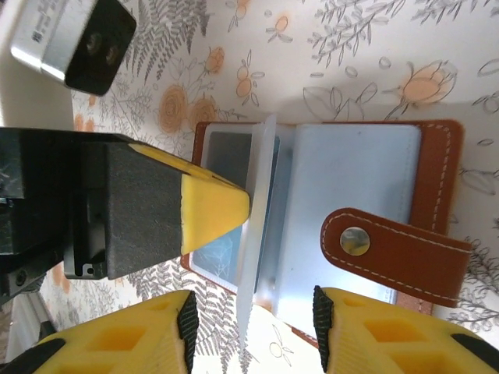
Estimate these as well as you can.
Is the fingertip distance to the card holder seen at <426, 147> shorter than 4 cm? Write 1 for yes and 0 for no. 0
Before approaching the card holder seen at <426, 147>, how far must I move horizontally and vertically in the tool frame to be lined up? right: 6.3 cm and up: 3.8 cm
